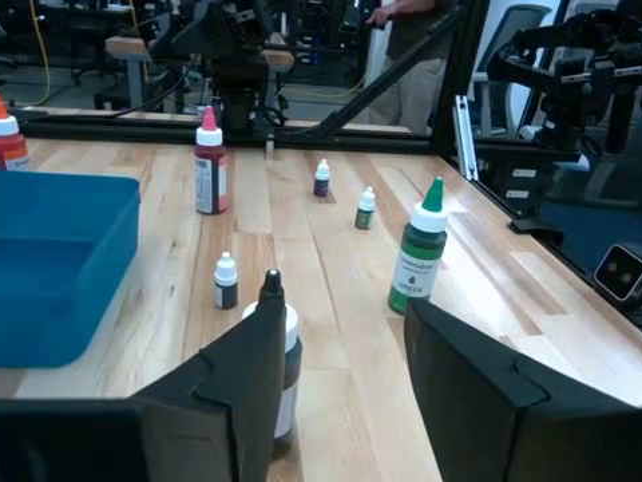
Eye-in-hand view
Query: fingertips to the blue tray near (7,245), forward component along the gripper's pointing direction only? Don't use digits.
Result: twenty-nine centimetres
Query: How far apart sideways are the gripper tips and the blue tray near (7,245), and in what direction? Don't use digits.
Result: left thirty centimetres
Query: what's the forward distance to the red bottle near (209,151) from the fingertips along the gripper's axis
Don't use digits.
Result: thirty-eight centimetres
